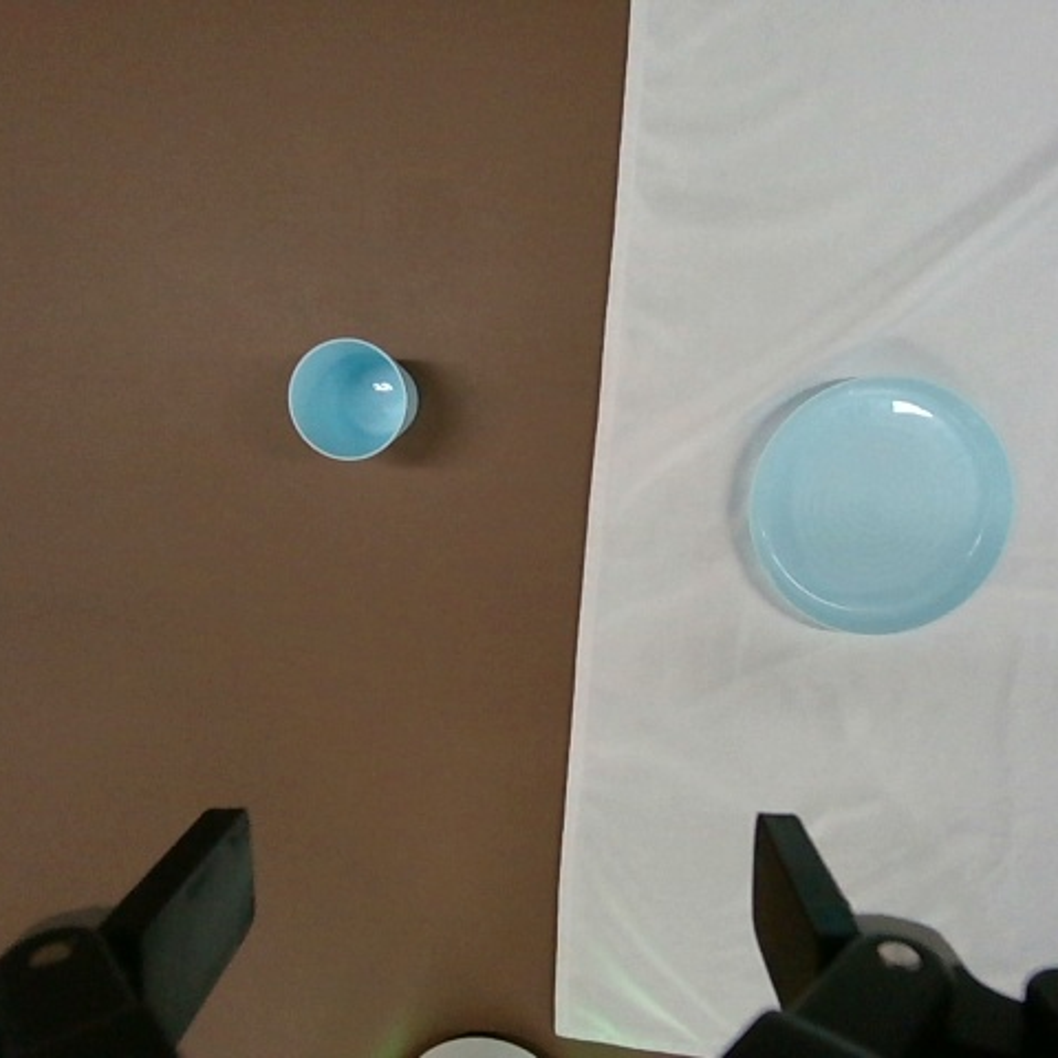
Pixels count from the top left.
Measured in real life, the narrower of the blue plate seen at x=884, y=483 and the blue cup seen at x=351, y=395 is the blue cup.
Along the image's vertical axis, the blue plate seen at x=884, y=483 is displaced from the cloth seen at x=948, y=192 in this direction: down.
Sliding the cloth seen at x=948, y=192 over to the blue cup seen at x=351, y=395 would move it in the image in this vertical direction: down.
The horizontal direction the blue cup seen at x=351, y=395 must move in the image to reach the blue plate seen at x=884, y=483 is right.
